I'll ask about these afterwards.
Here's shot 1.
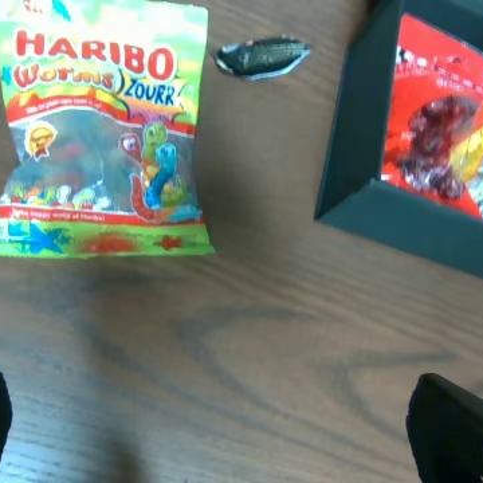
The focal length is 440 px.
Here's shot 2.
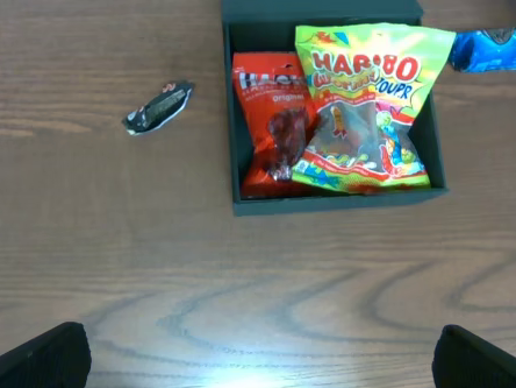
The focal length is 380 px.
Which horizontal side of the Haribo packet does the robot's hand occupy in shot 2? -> Left
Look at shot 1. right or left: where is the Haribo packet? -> Left
